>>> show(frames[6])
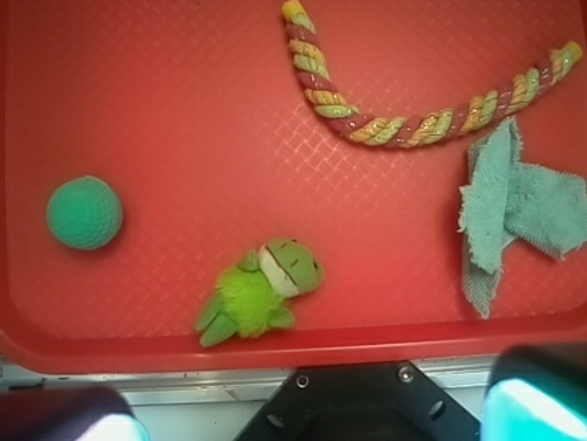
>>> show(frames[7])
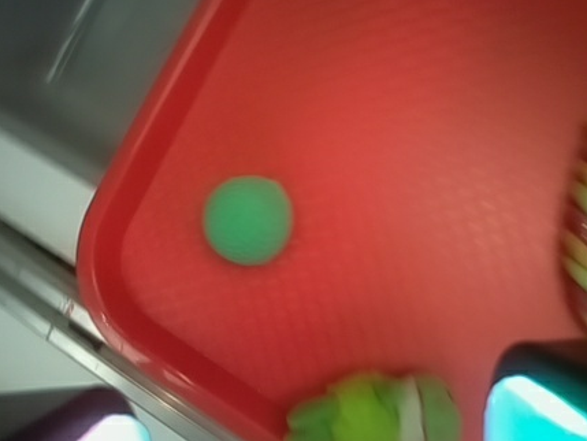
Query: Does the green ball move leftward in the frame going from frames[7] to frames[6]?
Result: yes
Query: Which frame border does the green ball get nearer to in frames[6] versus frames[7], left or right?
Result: left
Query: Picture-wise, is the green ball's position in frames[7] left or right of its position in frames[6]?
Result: right
